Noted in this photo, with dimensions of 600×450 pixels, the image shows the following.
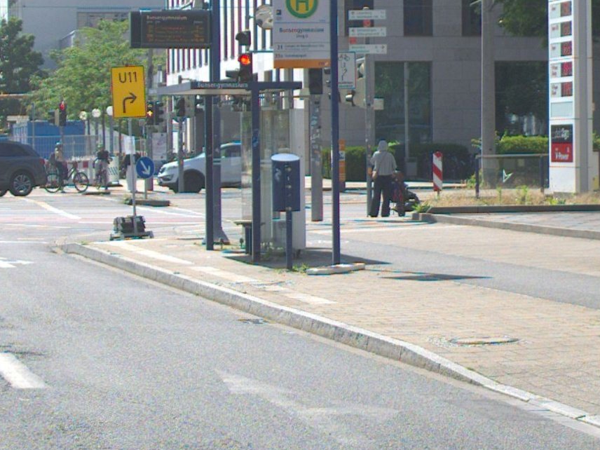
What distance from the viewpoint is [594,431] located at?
45.3ft

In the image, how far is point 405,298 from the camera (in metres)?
24.1

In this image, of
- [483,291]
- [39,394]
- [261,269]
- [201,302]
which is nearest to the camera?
[39,394]

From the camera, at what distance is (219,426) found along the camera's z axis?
13780 mm

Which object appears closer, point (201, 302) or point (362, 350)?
point (362, 350)

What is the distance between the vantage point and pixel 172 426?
13850 millimetres

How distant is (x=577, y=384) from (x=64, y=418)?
3.85 metres

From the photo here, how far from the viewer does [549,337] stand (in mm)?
19124

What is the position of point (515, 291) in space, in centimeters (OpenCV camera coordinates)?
(219, 68, 2438)

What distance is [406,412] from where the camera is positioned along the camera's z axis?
14751 mm

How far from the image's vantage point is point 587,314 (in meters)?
21.0

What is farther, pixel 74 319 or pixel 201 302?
pixel 201 302

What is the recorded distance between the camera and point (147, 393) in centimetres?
1576

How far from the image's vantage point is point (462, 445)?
43.2 feet

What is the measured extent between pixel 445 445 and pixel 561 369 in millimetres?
4033

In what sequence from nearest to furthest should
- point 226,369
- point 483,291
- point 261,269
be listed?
1. point 226,369
2. point 483,291
3. point 261,269

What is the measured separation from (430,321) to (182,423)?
300 inches

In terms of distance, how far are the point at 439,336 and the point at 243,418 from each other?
221 inches

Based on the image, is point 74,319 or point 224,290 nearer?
point 74,319

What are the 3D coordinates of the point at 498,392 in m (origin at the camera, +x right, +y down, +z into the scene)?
(1.33, 1.12, 16.09)

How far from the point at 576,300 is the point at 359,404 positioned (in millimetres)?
8111

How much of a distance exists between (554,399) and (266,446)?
3221 mm

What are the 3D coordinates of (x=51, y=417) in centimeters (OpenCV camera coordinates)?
(-148, 113, 1428)
